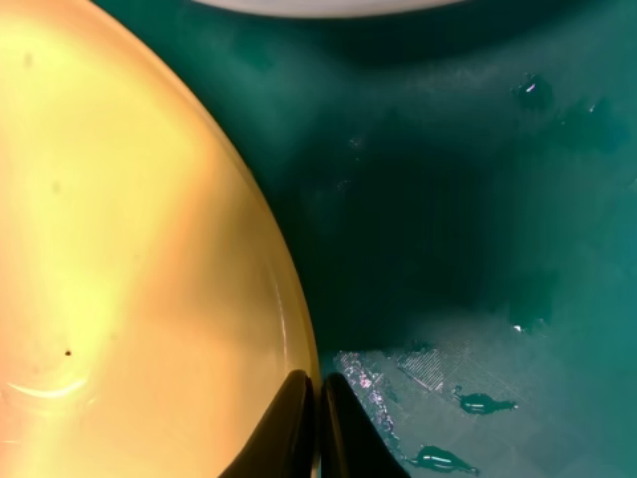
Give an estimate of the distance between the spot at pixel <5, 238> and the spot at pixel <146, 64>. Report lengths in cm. 6
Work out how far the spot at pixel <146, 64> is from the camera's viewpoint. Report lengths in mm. 101
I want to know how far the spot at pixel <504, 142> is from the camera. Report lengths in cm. 9
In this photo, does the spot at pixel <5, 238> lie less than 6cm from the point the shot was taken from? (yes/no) No
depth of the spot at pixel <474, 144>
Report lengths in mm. 92
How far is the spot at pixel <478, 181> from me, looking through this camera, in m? 0.09
